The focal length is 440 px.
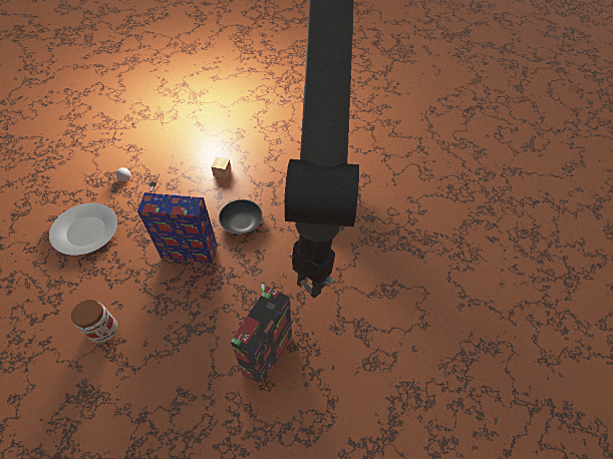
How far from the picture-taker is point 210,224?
4.029 feet

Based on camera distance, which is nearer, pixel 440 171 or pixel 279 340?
pixel 279 340

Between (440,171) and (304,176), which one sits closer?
(304,176)

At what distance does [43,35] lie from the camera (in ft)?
6.298

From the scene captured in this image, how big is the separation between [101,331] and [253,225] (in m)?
0.491

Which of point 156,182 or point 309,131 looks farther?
point 156,182

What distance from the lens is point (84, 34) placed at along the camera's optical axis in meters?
1.930

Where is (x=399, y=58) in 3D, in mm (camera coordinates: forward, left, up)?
(1881, -398, 727)

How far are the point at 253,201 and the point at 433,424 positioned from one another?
2.639 ft

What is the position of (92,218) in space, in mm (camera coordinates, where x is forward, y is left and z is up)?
(1376, 637, 30)

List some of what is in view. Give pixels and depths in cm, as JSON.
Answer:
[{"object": "cube", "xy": [221, 167], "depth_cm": 144.3}, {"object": "bowl", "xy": [240, 216], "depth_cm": 138.4}, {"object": "jar", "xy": [94, 321], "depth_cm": 107.5}, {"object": "box", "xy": [263, 335], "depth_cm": 93.4}]

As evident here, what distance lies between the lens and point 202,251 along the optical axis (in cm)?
124.5

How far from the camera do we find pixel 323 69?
675 mm

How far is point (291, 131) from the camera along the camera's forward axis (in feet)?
5.288

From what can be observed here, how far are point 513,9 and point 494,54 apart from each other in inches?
16.79

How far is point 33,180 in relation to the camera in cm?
146.5

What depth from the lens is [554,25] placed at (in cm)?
206.0

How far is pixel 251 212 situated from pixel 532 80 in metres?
1.320
